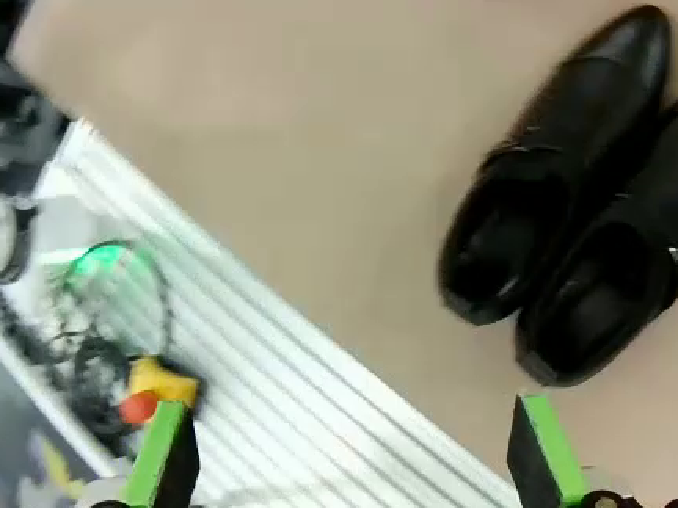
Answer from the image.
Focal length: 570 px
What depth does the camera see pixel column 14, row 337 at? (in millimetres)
I'd say 868 millimetres.

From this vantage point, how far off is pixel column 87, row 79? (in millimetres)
Pixel column 87, row 79 sits about 649 millimetres away.

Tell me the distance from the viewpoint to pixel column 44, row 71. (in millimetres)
It's roughly 695 millimetres from the lens.

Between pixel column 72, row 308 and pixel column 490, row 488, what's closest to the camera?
pixel column 490, row 488

